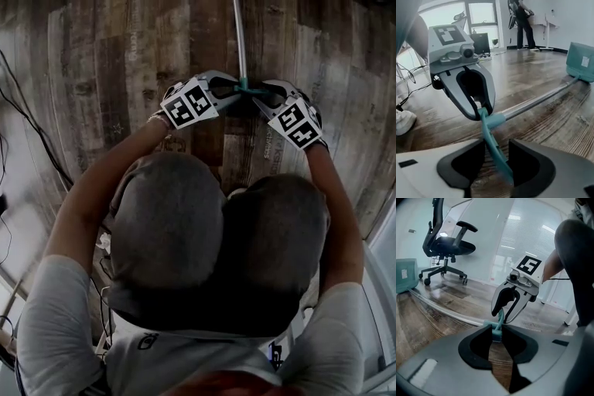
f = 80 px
Prompt: Tell me which of the spot at (459, 93) and the spot at (555, 53) is more distant from the lens.
Response: spot at (555, 53)

Prompt: How far does the camera sit from the spot at (535, 54)? Report lengths in inches. Roughly is fine.
Response: 48

Prompt: From the camera, how far is the spot at (559, 145)? Report lengths in inches. Roughly is fine.
Response: 5

Prompt: Distance of the spot at (496, 93) from the lens? Report lengths in inches. Roughly is fine.
Response: 13

Prompt: Camera-to-spot at (459, 84) range? Report lengths in inches. Roughly is fine.
Response: 5

Prompt: Distance of the spot at (507, 131) from the lens? Report lengths in inches. Roughly is fine.
Response: 7

